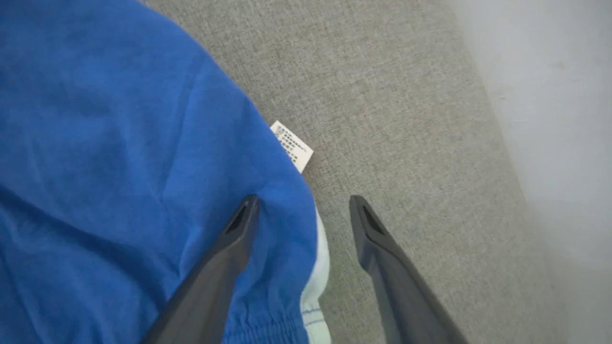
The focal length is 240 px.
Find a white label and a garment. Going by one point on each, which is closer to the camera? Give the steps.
White label: pixel (292, 146), depth ≈ 12.9 cm
Garment: pixel (119, 167), depth ≈ 9.8 cm
Comparison: 9.8 < 12.9
Closer: garment
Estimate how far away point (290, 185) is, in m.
0.107
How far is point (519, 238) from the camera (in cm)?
18.5
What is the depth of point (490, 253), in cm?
17.5
